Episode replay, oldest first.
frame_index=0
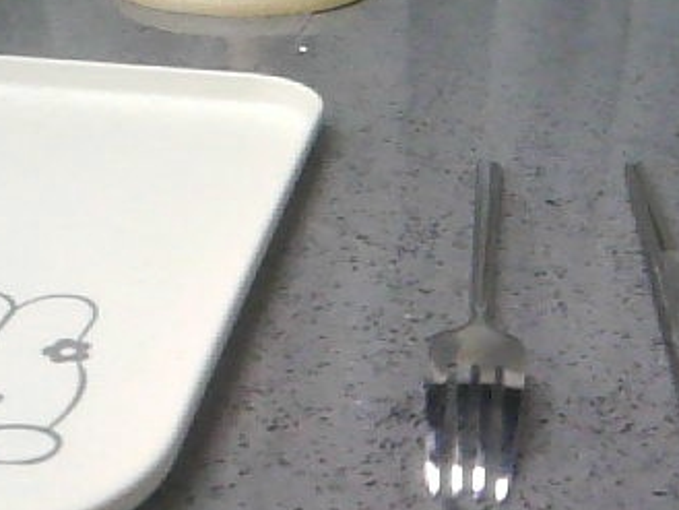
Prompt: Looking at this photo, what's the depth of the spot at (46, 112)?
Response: Approximately 41.3 cm.

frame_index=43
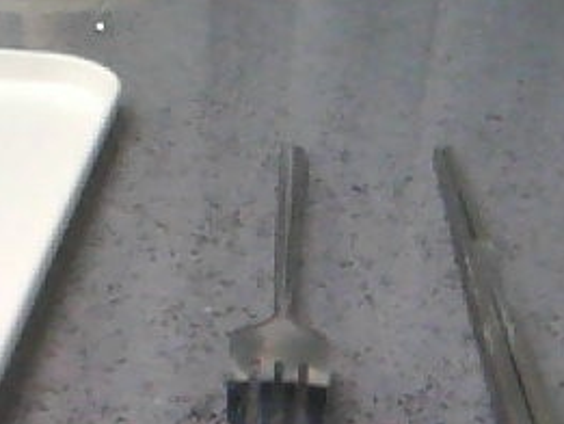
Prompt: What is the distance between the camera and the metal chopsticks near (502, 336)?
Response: Approximately 27.5 cm.

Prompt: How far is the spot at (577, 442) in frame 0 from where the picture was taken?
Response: Approximately 23.3 cm.

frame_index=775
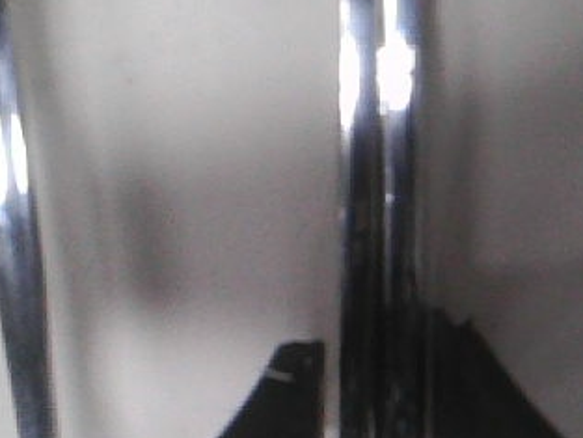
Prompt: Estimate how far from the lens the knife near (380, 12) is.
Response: Approximately 11.0 cm.

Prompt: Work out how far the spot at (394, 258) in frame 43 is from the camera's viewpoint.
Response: Approximately 31.6 cm.

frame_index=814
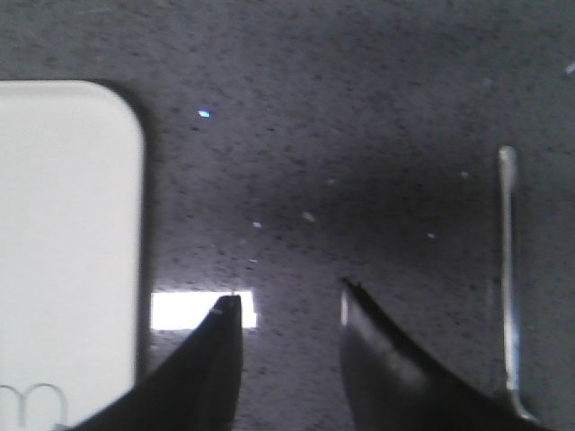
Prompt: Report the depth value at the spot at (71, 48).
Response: Approximately 23.3 cm.

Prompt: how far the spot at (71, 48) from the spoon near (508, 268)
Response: Approximately 26.1 cm.

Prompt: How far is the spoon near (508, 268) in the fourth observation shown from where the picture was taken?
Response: Approximately 24.3 cm.

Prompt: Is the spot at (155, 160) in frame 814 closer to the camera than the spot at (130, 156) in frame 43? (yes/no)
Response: Yes.

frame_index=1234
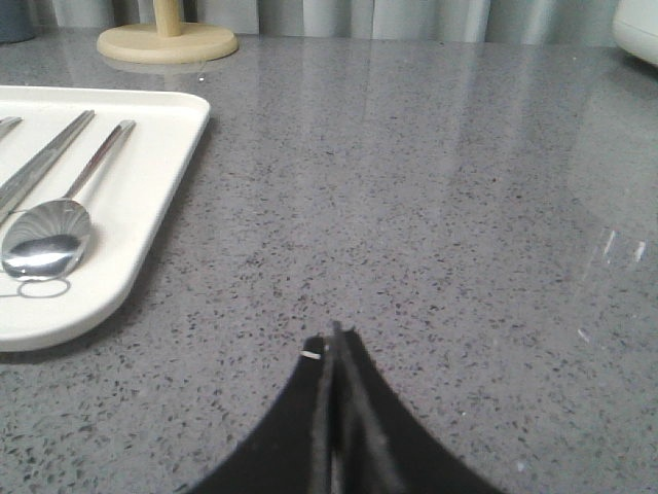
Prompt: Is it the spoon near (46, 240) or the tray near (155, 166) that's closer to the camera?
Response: The spoon.

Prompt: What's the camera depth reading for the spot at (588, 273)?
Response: Approximately 24.3 cm.

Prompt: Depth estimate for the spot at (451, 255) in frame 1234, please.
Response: Approximately 25.2 cm.

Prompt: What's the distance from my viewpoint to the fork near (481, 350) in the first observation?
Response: Approximately 25.5 cm.

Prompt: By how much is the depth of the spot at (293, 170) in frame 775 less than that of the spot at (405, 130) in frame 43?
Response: 28.7 cm.

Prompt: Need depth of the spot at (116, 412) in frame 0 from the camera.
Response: Approximately 24.3 cm.

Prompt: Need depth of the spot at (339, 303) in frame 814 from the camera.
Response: Approximately 24.1 cm.

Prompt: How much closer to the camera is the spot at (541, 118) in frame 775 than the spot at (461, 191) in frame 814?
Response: 12.9 cm.

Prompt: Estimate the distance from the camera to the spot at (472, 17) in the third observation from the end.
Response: Approximately 10.9 cm.

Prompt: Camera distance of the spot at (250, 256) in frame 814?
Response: Approximately 23.9 cm.

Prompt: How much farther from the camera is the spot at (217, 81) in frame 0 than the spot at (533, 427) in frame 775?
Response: 33.1 cm.

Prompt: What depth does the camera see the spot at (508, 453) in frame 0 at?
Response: Approximately 22.9 cm.

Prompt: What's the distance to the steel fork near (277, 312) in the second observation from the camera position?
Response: Approximately 28.1 cm.

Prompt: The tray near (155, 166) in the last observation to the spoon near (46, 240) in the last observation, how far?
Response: Approximately 9.7 cm.

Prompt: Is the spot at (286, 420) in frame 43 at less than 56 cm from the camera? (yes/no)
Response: Yes.

